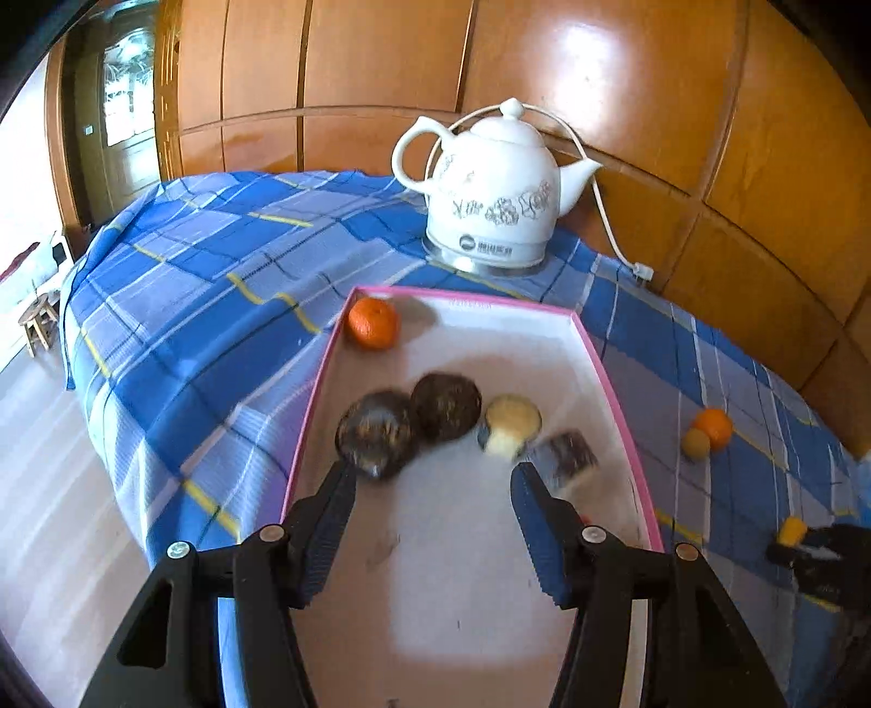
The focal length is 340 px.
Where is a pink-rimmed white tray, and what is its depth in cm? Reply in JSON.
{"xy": [434, 610], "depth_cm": 13.1}
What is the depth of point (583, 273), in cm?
39.7
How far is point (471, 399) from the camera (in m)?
0.194
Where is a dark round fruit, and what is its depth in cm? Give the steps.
Location: (446, 402)
Edges: (442, 373), (451, 440)
Size in the image = √((451 − 442)² + (440 − 373)²) = 68 px
Real size ≈ 4.1 cm
Distance = focal length × real size / size in the image = 340 × 4.1 / 68 = 20.5 cm
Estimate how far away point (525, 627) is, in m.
0.127
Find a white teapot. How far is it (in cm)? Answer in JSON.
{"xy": [497, 188], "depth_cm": 28.2}
